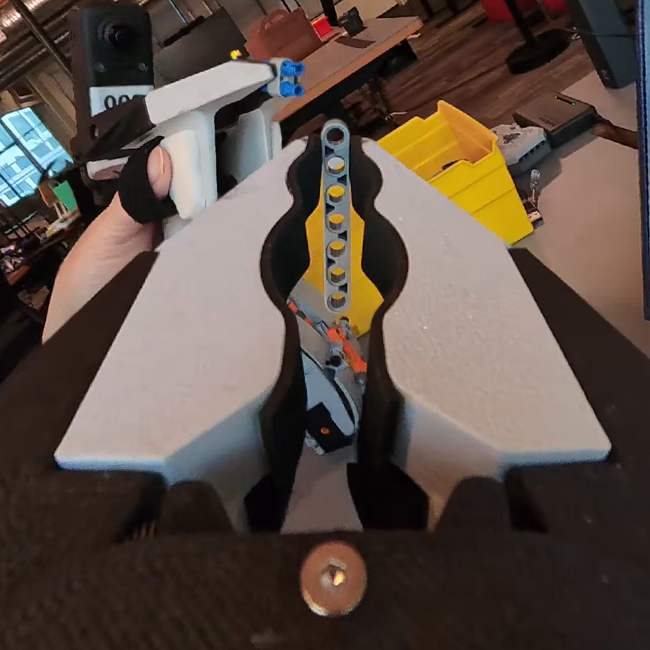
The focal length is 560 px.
Could you tell me how far apart the yellow bin at 460,170 and the spot at 240,434 really are? I need it in m. No need to be exact. Just the number.
0.43
Could you tell me how far apart the spot at 542,464 and the spot at 99,328 really are? I need it in m. No need to be exact. Just the number.
0.06
Could you tell me how far apart the spot at 288,231 and the spot at 259,81 really are? I need it in m. No need to be exact. Just the number.
0.13
Could you tell me how far apart the spot at 278,615 and the spot at 0,276 really are? I need it in m. No need to be exact. Just the number.
2.94
the camera and the yellow bin at 460,170 less than 1m apart?
yep
Note to self: check how much farther the spot at 0,276 is from the camera than the spot at 278,615. I need it in m. No need to be exact. Just the number.
2.54
